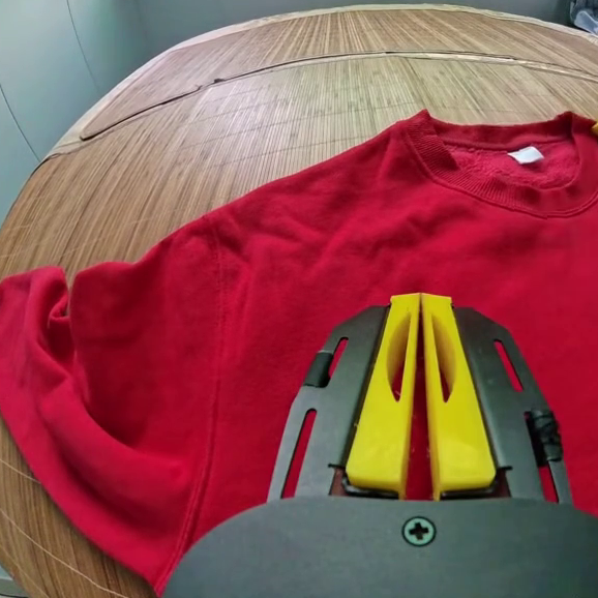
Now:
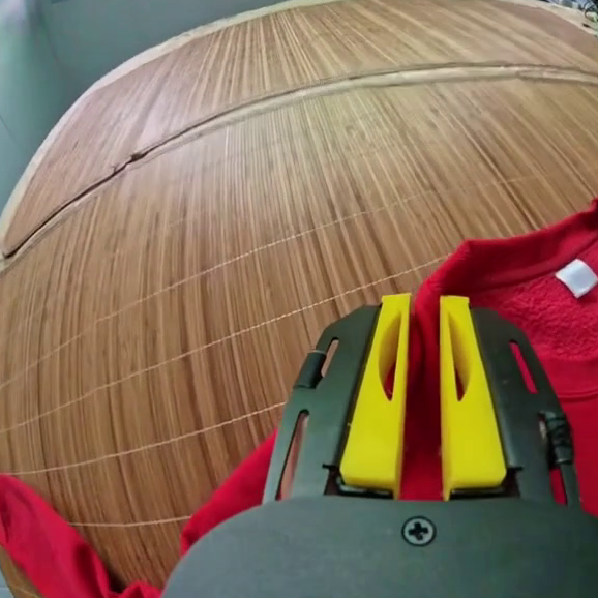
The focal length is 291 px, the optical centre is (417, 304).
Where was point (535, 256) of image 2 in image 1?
[487, 137]
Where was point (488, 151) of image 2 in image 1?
[475, 94]
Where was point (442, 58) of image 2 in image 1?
[462, 49]
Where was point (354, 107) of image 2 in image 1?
[384, 65]
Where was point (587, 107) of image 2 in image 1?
[580, 90]
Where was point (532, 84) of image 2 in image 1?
[533, 71]
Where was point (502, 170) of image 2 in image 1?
[482, 103]
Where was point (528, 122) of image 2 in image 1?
[517, 87]
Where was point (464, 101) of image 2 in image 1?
[468, 71]
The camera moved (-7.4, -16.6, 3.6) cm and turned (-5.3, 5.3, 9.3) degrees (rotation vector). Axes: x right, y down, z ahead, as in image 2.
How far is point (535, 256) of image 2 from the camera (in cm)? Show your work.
In image 1: (487, 137)
Lens distortion: too large to triangulate
Estimated depth ~ 21.9 cm
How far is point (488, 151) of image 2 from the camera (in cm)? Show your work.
In image 1: (475, 94)
Lens distortion: too large to triangulate
Estimated depth ~ 27.6 cm
